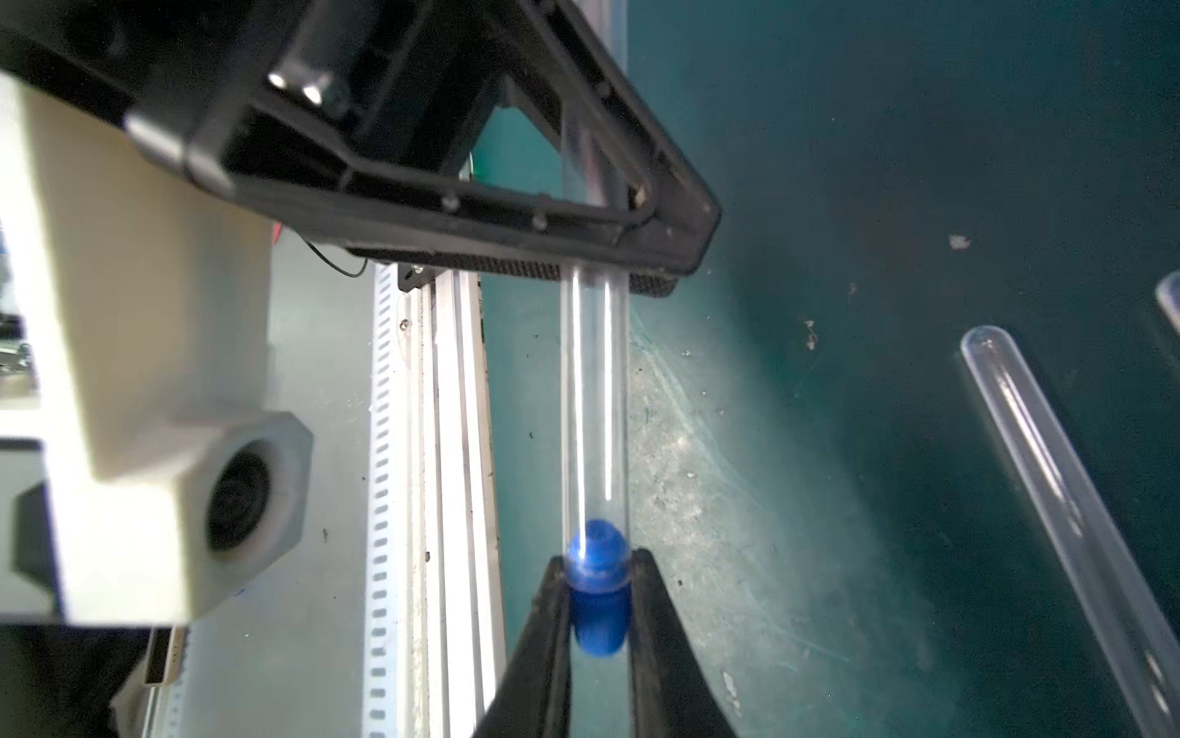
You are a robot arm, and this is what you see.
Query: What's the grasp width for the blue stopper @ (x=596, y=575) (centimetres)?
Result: 1.2 centimetres
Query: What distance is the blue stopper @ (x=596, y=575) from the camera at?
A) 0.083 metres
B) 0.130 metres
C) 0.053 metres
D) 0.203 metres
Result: A
